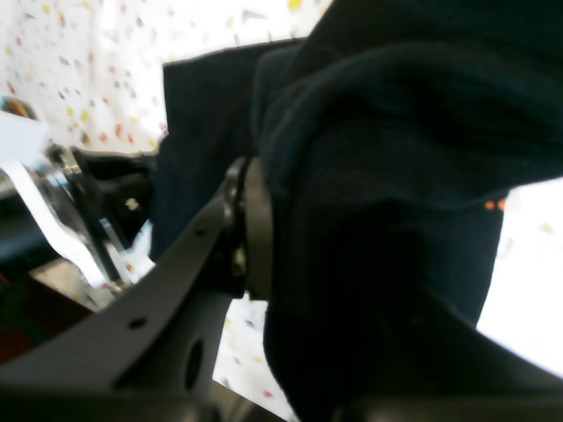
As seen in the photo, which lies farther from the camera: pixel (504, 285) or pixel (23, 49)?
Out of pixel (504, 285) and pixel (23, 49), the one further from the camera is pixel (23, 49).
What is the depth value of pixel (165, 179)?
Relative to the camera, pixel (165, 179) sits at a depth of 24.8 cm.
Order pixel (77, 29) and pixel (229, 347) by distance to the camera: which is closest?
Of pixel (77, 29) and pixel (229, 347), nearest the camera position is pixel (229, 347).
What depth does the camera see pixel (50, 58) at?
By my estimate, pixel (50, 58) is 35.1 cm from the camera.
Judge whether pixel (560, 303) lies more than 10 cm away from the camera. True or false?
true
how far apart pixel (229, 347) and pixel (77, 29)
The real-world distance between pixel (229, 347) and pixel (77, 29) is approximately 34.8 cm.
